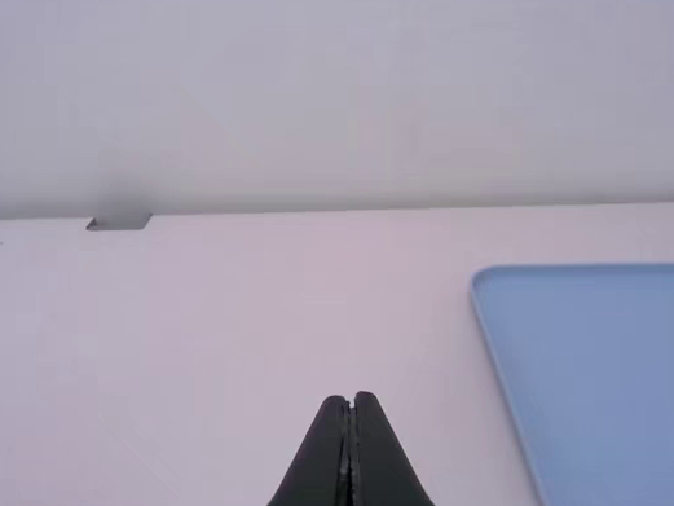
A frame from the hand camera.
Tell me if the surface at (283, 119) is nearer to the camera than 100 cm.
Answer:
Yep
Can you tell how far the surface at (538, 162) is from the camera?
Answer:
58.1 cm
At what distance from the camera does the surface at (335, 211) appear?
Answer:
57.3 cm
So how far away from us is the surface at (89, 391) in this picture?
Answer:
35.8 cm
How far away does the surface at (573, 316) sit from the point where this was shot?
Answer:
41.0 cm
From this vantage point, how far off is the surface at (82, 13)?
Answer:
49.3 cm
